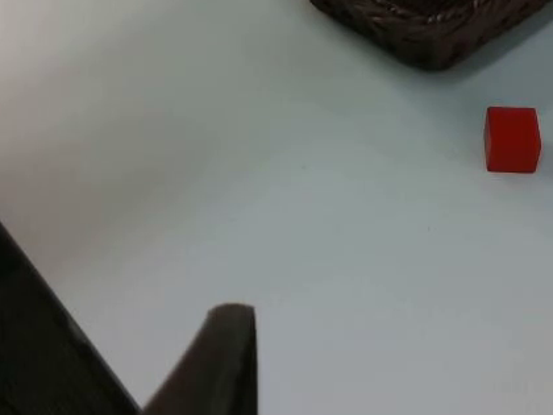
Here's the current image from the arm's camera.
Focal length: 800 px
From the viewpoint of this photo, the red block is 47.5 cm away.
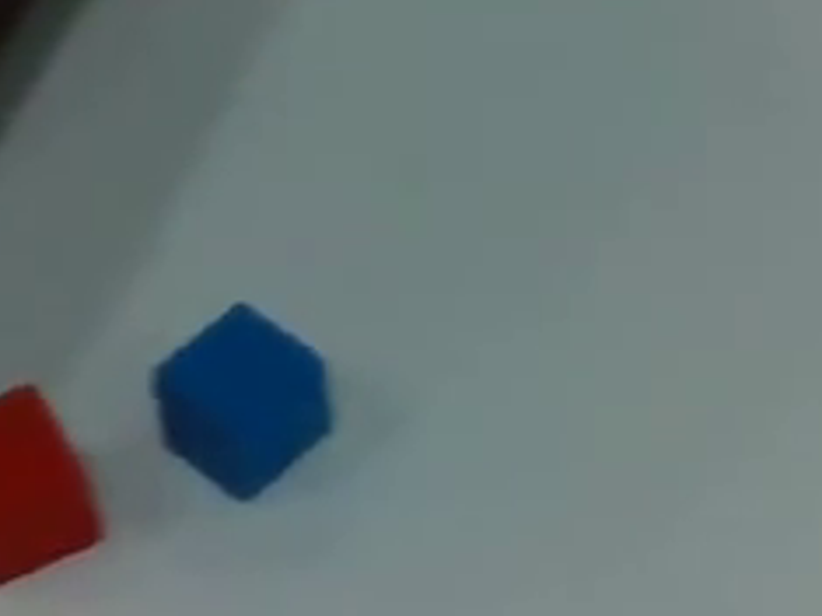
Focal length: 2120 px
From the viewpoint of this photo, the small blue cube is 47.6 cm away.
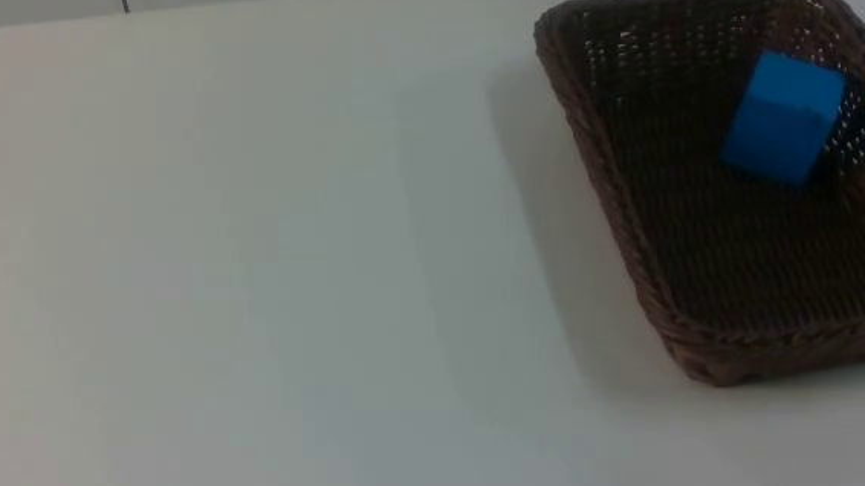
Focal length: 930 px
From the viewpoint of this photo, the large blue block is 52.6 cm away.
